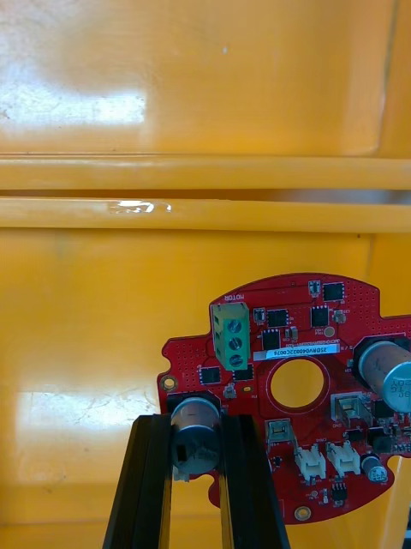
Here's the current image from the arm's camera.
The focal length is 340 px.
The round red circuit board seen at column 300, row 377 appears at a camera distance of 27.0 centimeters.
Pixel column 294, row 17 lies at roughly 20.5 centimeters from the camera.
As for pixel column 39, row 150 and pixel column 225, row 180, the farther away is pixel column 39, row 150.
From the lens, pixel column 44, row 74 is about 20.6 centimeters away.
